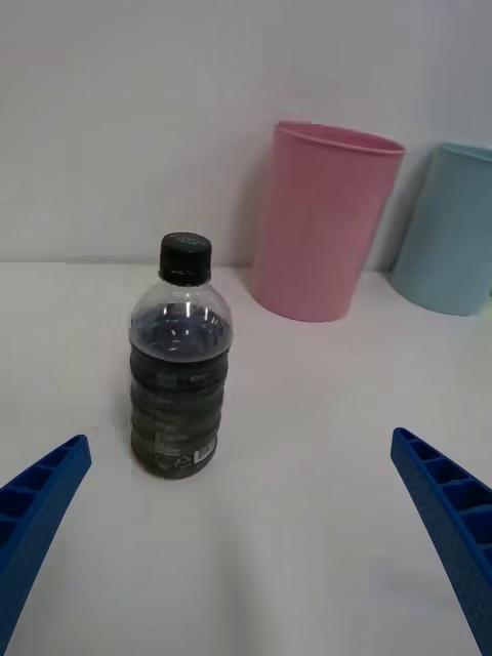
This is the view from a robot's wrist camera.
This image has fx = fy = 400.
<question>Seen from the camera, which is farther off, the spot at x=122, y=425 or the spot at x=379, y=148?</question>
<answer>spot at x=379, y=148</answer>
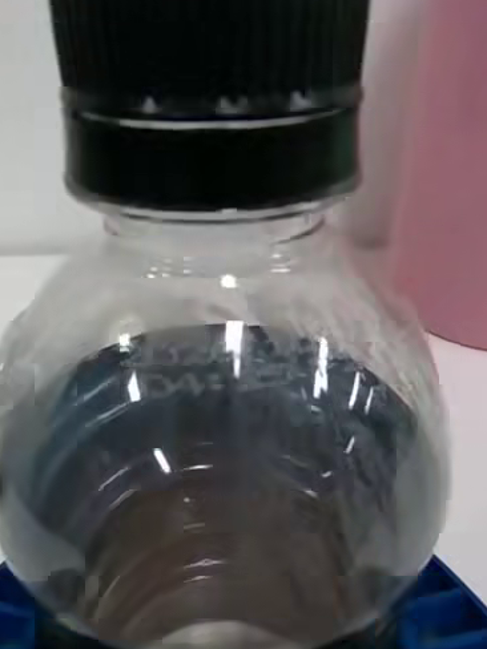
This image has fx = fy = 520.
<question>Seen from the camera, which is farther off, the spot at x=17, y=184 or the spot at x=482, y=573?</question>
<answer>spot at x=17, y=184</answer>
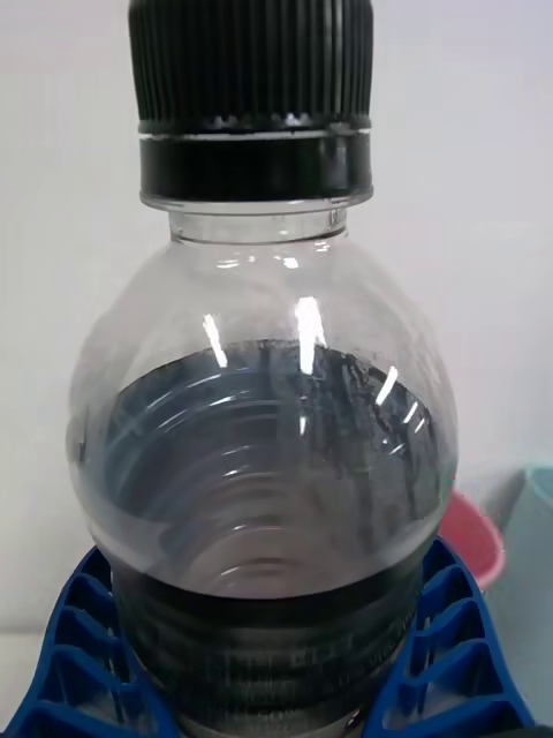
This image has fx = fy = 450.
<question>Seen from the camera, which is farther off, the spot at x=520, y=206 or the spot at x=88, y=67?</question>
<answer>spot at x=520, y=206</answer>
